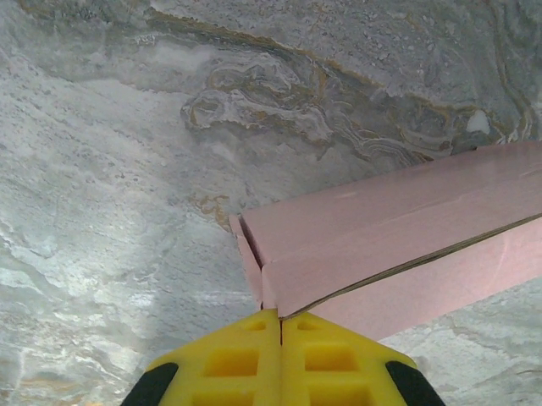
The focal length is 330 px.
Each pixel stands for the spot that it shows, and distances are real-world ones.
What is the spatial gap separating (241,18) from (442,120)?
0.166m

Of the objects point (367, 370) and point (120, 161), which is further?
point (120, 161)

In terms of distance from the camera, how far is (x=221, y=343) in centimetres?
7.1

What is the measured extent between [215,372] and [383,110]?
223 millimetres

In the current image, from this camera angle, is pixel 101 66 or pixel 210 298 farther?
pixel 210 298

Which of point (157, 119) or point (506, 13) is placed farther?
point (506, 13)

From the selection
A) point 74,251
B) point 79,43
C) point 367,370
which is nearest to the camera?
point 367,370

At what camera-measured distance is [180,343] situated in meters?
0.247

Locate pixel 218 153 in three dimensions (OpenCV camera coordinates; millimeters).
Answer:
(-39, -34, 227)

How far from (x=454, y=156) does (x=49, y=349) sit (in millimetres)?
328

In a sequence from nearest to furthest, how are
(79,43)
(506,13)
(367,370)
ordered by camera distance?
(367,370) → (79,43) → (506,13)

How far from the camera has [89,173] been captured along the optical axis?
21.3 cm

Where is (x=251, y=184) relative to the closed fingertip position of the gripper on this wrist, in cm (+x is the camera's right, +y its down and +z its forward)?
(-1.8, -4.8, 14.2)

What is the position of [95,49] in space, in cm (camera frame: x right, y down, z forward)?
(-11.0, -9.4, 20.1)

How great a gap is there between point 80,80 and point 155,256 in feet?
0.401

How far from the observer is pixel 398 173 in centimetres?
24.6

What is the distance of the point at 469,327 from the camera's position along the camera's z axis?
0.974ft

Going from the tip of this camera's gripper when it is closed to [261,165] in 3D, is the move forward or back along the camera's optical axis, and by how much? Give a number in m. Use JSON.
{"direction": "forward", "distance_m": 0.141}

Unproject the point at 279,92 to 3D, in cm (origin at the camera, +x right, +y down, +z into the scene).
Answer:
(0.3, -7.6, 22.7)

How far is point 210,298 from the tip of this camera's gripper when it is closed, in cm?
16.3

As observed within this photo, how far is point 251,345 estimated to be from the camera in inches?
2.78

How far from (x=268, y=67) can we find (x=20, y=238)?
0.646 feet

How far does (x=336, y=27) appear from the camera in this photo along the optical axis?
22.7 centimetres

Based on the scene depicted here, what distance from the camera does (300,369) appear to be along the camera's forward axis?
0.203ft

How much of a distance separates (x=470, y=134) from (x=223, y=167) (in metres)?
0.196

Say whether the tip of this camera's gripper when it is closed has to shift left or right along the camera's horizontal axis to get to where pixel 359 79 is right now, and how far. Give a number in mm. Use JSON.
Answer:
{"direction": "right", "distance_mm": 59}

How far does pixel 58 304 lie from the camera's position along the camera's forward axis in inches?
8.84
